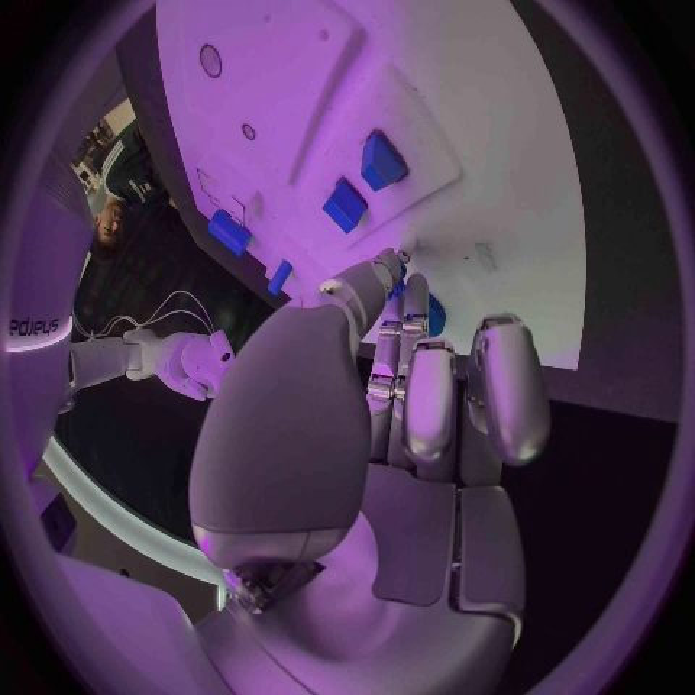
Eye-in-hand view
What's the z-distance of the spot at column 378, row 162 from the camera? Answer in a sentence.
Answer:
The distance from the camera to the spot at column 378, row 162 is 0.071 meters.
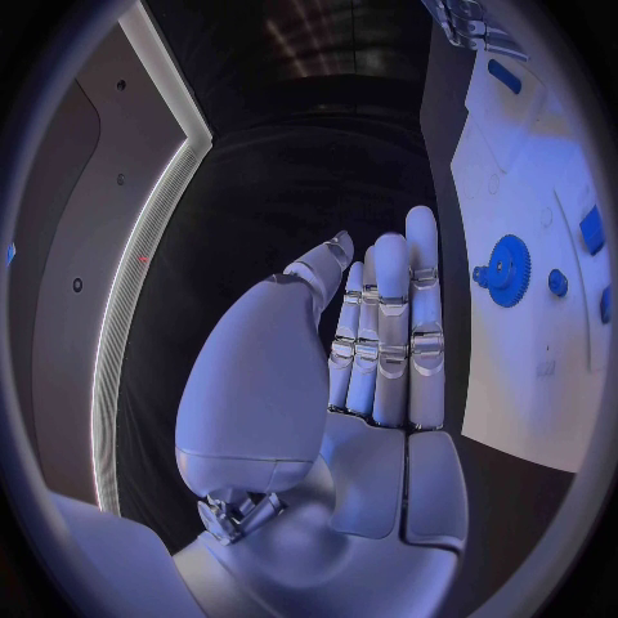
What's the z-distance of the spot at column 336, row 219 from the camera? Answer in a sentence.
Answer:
The distance from the camera to the spot at column 336, row 219 is 0.699 meters.
